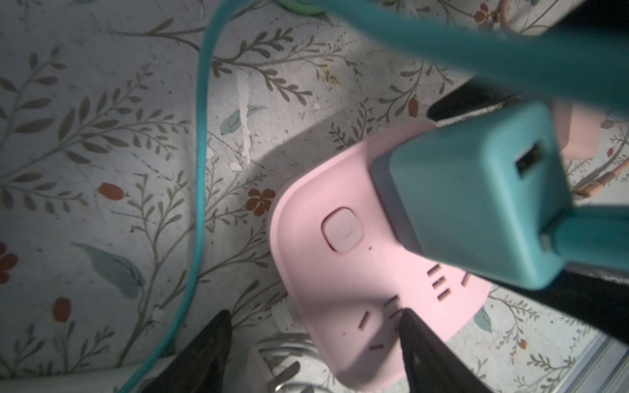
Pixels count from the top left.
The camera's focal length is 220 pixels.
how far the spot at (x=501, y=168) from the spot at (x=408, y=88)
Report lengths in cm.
10.0
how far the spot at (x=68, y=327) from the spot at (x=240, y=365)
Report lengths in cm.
7.4
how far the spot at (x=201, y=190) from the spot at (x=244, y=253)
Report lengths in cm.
3.5
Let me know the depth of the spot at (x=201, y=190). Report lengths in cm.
10.3
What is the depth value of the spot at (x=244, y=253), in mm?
110
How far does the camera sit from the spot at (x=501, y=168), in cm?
4.8
